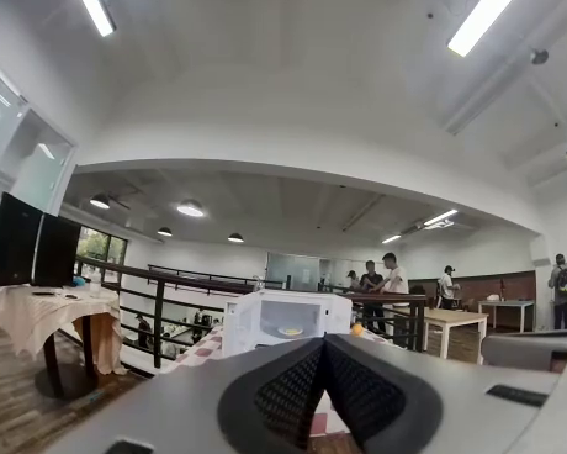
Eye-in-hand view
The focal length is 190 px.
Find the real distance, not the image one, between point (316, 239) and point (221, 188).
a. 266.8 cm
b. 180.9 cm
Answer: a. 266.8 cm
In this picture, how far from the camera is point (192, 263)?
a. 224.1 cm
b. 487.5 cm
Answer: b. 487.5 cm
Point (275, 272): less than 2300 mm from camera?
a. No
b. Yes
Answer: a. No
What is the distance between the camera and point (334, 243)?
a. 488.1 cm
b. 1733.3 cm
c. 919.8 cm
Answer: a. 488.1 cm
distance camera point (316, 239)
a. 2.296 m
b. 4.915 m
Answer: b. 4.915 m
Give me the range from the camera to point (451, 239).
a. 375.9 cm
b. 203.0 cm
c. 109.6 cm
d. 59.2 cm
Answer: a. 375.9 cm
